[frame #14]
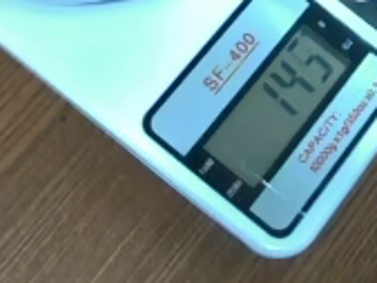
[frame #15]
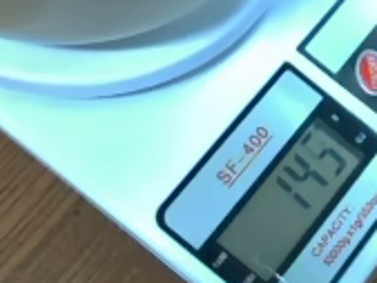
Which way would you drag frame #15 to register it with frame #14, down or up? Up
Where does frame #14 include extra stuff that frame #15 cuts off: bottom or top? Bottom
